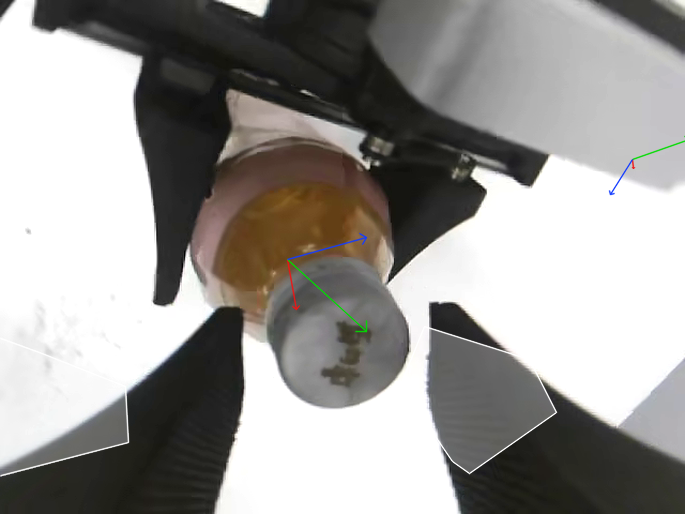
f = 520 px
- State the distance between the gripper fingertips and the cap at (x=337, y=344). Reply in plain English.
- From the fingertips, the distance to the cap at (x=337, y=344) comes to 0.6 in.
